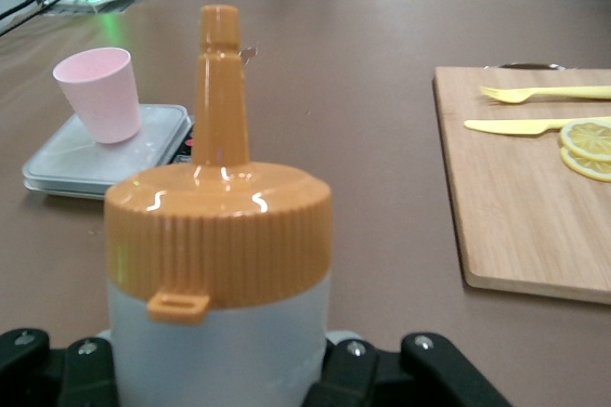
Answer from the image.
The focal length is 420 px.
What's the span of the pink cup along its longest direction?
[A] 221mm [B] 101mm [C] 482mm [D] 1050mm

B

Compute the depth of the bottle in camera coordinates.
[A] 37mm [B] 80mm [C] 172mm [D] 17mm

B

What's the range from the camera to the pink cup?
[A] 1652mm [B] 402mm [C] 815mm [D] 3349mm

B

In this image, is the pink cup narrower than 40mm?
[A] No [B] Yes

A

